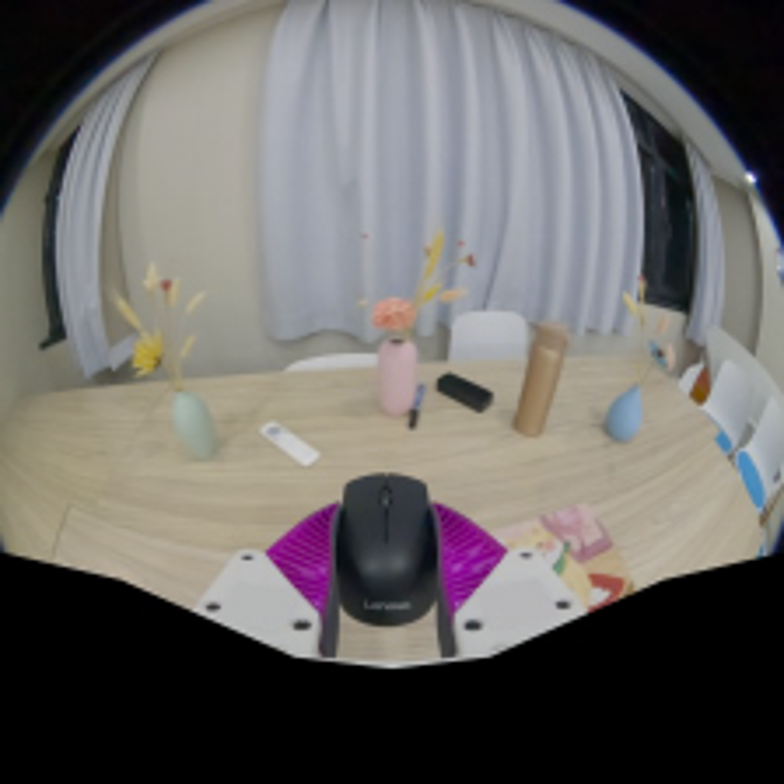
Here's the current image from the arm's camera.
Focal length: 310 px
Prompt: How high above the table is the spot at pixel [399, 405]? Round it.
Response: 3 cm

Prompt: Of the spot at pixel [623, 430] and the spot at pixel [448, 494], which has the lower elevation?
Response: the spot at pixel [448, 494]

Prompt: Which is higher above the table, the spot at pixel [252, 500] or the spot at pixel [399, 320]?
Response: the spot at pixel [399, 320]

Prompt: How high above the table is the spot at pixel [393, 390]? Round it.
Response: 6 cm

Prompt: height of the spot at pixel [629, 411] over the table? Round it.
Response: 8 cm

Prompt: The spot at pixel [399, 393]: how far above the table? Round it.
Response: 6 cm

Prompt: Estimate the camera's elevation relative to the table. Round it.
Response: 36 cm

